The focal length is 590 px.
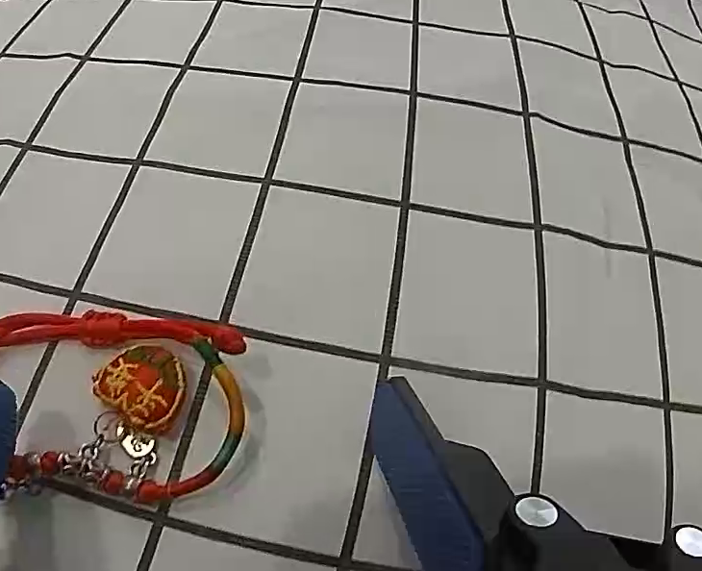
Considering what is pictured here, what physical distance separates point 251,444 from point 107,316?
45mm

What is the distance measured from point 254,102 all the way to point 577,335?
4.66 inches

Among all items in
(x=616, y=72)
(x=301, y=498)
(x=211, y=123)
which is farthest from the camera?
(x=616, y=72)

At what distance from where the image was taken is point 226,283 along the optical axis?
0.469ft

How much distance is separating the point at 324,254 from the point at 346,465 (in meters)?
0.054

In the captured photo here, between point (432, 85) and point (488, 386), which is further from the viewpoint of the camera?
point (432, 85)

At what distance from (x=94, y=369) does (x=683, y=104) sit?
231 millimetres

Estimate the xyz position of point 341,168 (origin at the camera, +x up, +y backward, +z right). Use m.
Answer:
(0.033, -0.167, -0.002)

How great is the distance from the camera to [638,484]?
4.93 inches

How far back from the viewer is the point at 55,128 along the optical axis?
0.546 ft

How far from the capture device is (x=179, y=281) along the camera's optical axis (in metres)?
0.141

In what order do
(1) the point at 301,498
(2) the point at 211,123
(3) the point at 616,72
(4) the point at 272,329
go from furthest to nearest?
(3) the point at 616,72, (2) the point at 211,123, (4) the point at 272,329, (1) the point at 301,498

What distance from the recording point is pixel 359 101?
183 millimetres

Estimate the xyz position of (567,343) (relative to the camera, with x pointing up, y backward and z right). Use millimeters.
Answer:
(-15, -144, 56)

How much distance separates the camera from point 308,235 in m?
0.153

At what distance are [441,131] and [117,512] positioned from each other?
0.140 meters

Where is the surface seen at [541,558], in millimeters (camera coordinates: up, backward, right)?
(-37, -73, 28)

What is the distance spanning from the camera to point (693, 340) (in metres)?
0.148

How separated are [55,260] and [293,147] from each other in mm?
75

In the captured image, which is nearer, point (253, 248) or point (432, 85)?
point (253, 248)

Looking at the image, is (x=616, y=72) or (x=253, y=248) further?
(x=616, y=72)

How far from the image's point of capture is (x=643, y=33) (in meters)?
0.232

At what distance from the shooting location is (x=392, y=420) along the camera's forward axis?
0.370 feet
